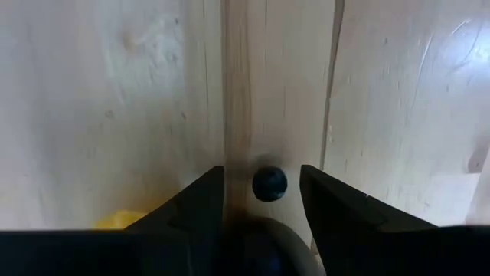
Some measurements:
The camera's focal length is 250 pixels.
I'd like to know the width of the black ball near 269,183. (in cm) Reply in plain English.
The black ball near 269,183 is approximately 1.5 centimeters in width.
